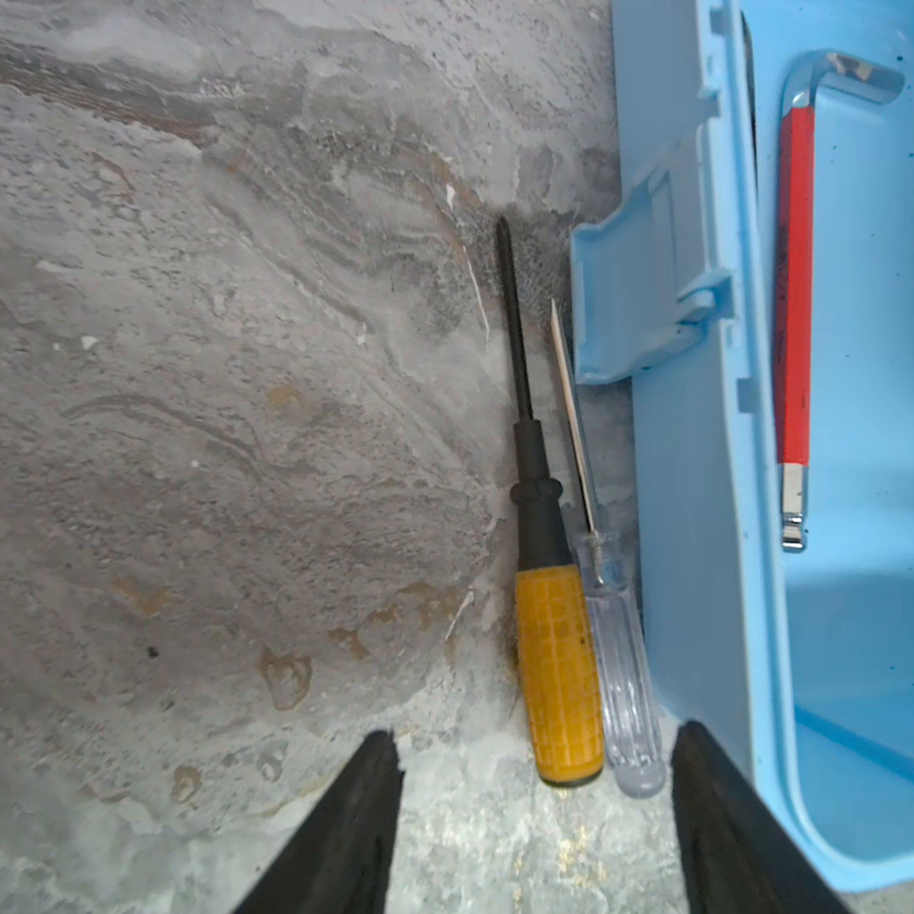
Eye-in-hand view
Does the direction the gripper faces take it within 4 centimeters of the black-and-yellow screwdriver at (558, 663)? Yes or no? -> Yes.
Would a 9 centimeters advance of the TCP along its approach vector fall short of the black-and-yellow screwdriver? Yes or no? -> No.
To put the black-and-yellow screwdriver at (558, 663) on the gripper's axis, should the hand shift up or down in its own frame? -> Down.
